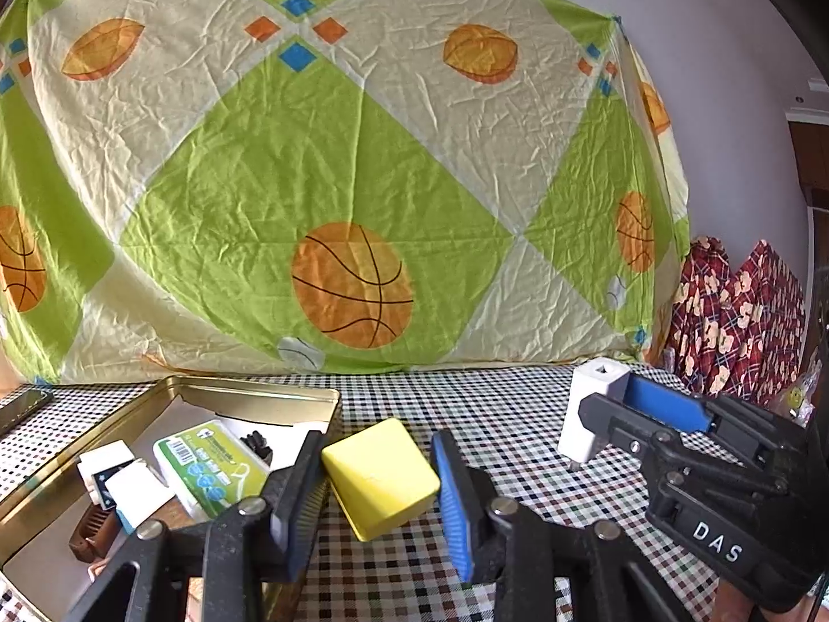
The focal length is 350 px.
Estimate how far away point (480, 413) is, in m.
0.392
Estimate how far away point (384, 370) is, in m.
0.489
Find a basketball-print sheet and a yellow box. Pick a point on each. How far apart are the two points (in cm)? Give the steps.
Basketball-print sheet: at (199, 166), depth: about 33.0 cm
Yellow box: at (383, 481), depth: about 9.8 cm
Offset in the image plane: about 33.3 cm
Depth offset = 33.0 - 9.8 = 23.2 cm
Total distance = sqrt(offset in the image plane^2 + depth offset^2) = sqrt(33.3^2 + 23.2^2) = 40.6 cm
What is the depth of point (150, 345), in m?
0.401
